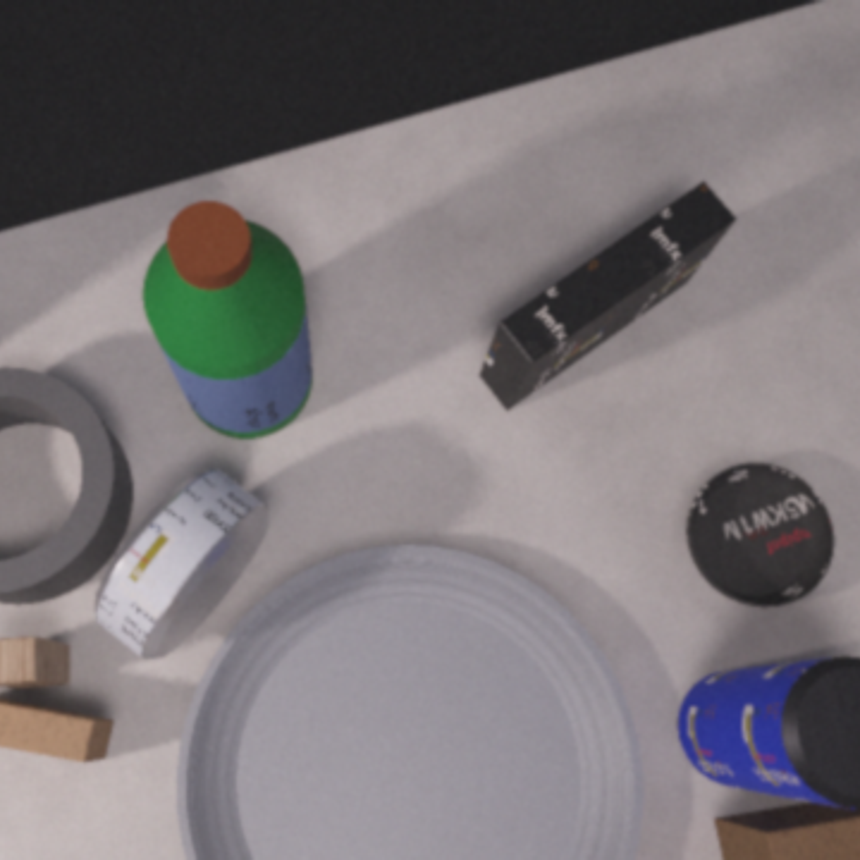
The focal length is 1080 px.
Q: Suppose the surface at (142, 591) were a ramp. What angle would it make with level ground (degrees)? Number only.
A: 28
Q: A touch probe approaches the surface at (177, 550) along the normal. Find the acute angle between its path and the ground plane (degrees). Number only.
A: 87
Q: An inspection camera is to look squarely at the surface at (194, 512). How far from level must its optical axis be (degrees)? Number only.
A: 64
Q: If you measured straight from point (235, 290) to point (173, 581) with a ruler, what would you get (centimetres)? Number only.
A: 12.2
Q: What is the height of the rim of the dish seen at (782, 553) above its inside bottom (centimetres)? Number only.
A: 1.5
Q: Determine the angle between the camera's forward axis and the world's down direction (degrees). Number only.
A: 16
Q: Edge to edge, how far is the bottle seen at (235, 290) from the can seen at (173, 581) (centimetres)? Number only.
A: 2.7
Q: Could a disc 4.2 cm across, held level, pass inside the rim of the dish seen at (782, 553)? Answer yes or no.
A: Yes
